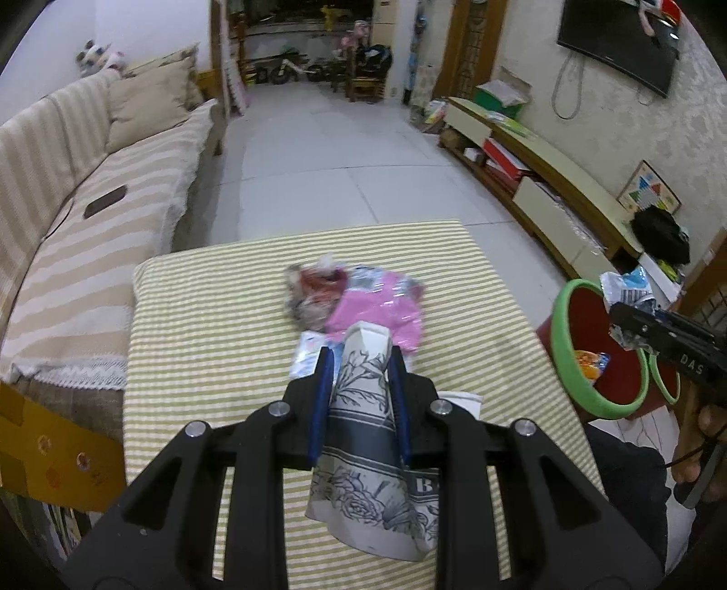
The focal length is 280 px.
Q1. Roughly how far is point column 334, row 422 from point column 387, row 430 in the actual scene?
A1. 0.020 metres

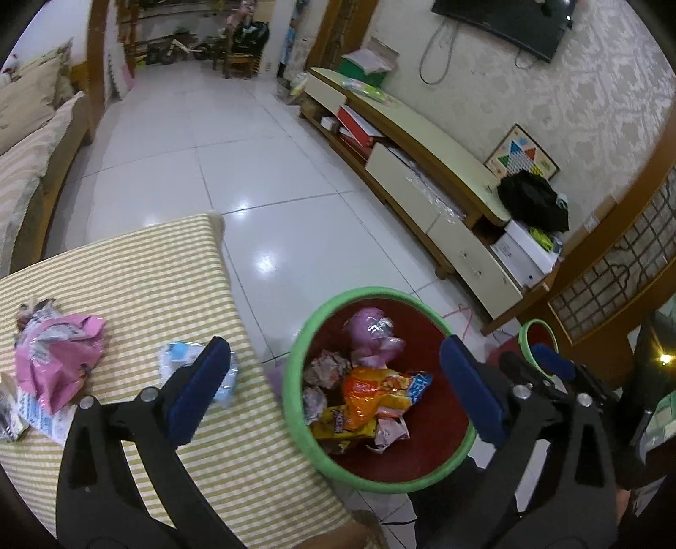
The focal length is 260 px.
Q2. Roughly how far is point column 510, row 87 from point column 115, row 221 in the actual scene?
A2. 1.834 metres

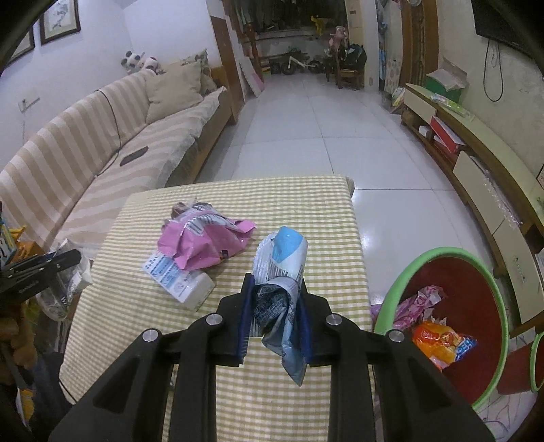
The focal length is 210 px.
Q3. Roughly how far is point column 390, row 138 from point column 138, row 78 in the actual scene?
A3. 1.962 metres

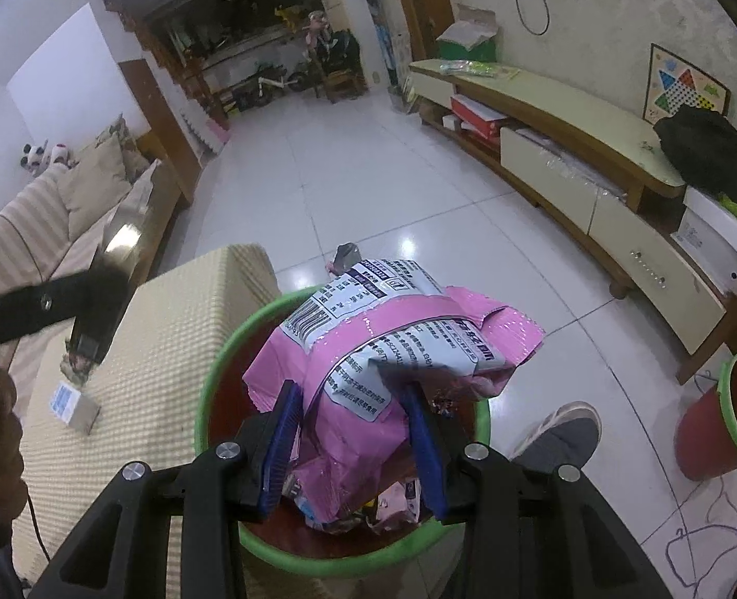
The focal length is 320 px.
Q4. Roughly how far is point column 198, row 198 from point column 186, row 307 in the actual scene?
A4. 1.802 metres

